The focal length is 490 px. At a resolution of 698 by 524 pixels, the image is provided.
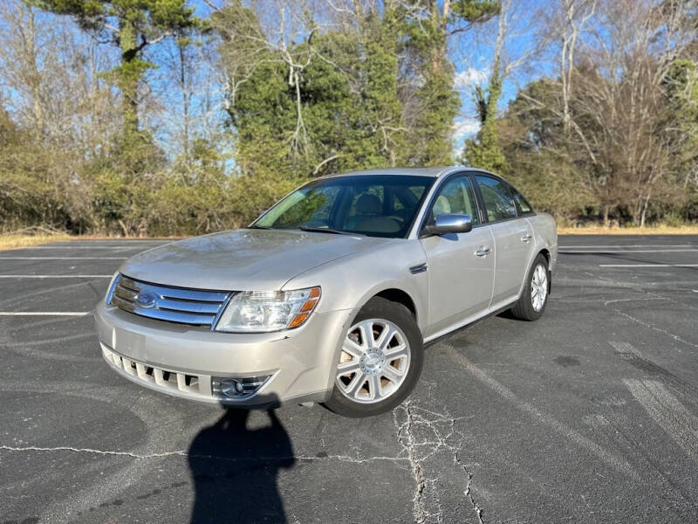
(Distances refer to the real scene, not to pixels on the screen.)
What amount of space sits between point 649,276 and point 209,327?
837 centimetres

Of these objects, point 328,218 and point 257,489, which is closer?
point 257,489

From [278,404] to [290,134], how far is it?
21.5m

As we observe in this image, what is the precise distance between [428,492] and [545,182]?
23.0 m

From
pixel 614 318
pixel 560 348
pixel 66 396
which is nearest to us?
pixel 66 396

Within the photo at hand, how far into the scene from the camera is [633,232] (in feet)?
64.7

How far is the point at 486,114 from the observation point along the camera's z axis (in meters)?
25.6

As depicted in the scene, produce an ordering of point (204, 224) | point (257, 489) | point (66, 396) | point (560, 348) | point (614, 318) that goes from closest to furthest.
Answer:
point (257, 489)
point (66, 396)
point (560, 348)
point (614, 318)
point (204, 224)

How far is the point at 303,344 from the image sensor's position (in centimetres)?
275

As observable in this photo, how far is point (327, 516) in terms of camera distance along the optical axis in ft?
7.55

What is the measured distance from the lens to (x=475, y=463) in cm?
273

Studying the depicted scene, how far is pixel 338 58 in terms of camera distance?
2353cm

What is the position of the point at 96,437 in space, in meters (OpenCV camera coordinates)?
(-1.55, 1.08, 3.03)

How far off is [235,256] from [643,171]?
23878mm

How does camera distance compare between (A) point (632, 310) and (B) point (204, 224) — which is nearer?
(A) point (632, 310)

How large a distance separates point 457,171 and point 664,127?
78.2 feet

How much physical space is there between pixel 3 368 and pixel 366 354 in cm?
324

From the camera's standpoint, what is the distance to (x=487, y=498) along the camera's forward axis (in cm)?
242

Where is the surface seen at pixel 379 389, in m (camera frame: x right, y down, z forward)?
(0.20, 0.83, 3.22)

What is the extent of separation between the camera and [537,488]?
2488 millimetres

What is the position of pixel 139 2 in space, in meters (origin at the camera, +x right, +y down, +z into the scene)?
(-10.04, -12.41, 23.67)

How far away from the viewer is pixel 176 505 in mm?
2387

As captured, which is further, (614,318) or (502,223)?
(614,318)
